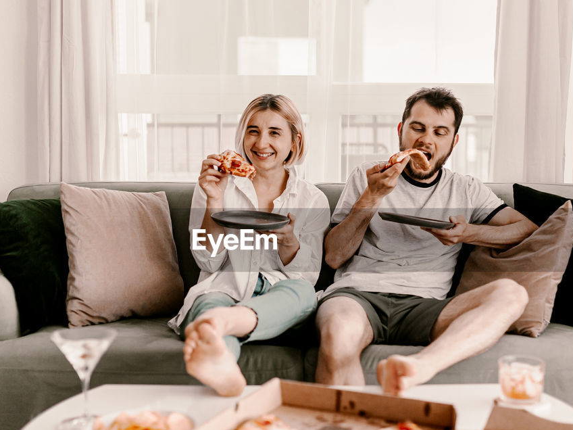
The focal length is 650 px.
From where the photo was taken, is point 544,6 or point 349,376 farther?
point 544,6

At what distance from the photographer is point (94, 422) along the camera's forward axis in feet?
3.73

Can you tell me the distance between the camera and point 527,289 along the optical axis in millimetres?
1998

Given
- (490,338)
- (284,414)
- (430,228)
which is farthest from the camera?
(430,228)

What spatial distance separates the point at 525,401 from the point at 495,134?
1.75 m

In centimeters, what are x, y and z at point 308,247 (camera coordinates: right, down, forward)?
(7, 11, 216)

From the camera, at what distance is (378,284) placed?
211 cm

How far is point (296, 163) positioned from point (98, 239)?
72cm

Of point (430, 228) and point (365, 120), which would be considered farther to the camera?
point (365, 120)

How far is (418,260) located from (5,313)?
4.29 feet

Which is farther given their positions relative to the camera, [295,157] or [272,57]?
[272,57]

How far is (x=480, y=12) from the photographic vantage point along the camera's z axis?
2910mm

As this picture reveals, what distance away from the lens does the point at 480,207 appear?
2259 millimetres

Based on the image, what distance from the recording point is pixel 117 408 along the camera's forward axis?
1.26m

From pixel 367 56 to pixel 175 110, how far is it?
0.89 metres

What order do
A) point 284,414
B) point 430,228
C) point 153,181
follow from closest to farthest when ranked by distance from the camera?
1. point 284,414
2. point 430,228
3. point 153,181

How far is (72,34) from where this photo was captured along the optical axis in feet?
9.06

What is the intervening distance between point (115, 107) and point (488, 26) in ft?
5.50

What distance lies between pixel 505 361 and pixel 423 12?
2.04 m

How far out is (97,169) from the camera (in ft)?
9.28

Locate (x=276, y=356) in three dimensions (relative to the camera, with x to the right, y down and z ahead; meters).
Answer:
(-0.03, 0.41, 1.87)

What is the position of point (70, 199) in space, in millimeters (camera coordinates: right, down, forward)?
(-721, -50, 2200)

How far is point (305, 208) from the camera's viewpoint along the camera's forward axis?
223 centimetres
